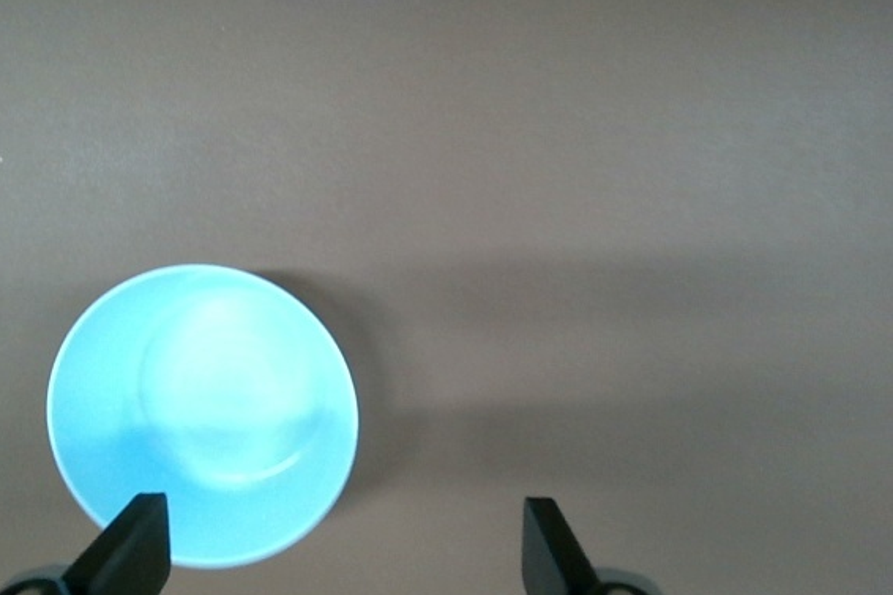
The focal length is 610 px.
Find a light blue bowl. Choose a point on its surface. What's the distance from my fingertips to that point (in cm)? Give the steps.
Where the fingertips would meet: pixel (352, 512), depth ~ 16.4 cm
Light blue bowl: pixel (201, 389), depth ~ 27.0 cm
Ahead = object depth - fingertip depth = 27.0 - 16.4 = 10.6 cm
Right of the fingertips ~ -7.4 cm
Down from the fingertips ~ -1.6 cm
Straight-line distance = sqrt(ahead**2 + right**2 + down**2) = sqrt(10.6**2 + (-7.4)**2 + (-1.6)**2) = 13.0 cm
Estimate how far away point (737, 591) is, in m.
0.287
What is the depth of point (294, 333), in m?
0.261
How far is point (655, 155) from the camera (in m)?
0.265
